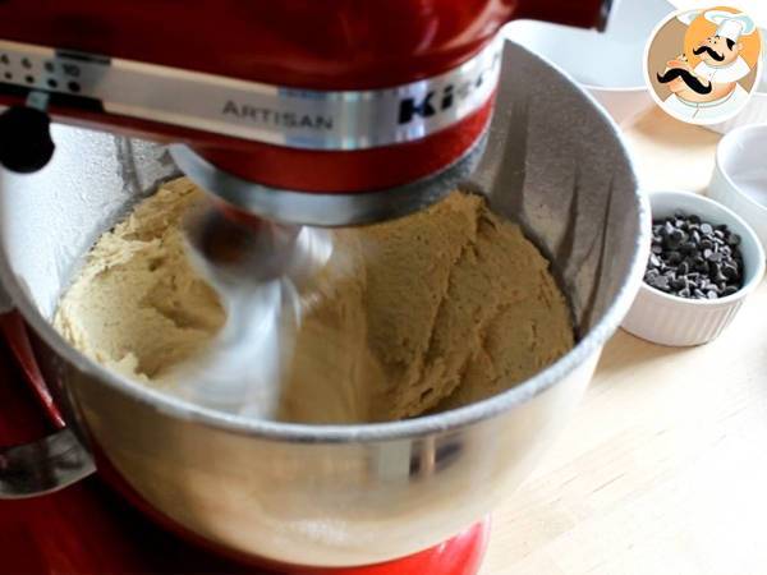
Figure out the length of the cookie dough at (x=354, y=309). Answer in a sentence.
The maximum extent of the cookie dough at (x=354, y=309) is roughly 22.1 cm.
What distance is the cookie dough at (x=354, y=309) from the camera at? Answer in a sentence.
From the lens, the cookie dough at (x=354, y=309) is about 70.0 cm away.
